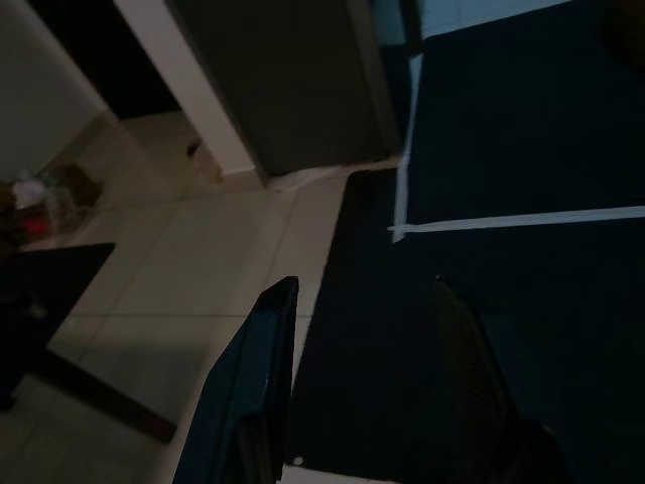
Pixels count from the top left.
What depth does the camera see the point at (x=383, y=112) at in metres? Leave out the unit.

1.188

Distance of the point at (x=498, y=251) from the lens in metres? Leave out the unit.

0.932

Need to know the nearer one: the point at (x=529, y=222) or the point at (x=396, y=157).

point at (x=529, y=222)

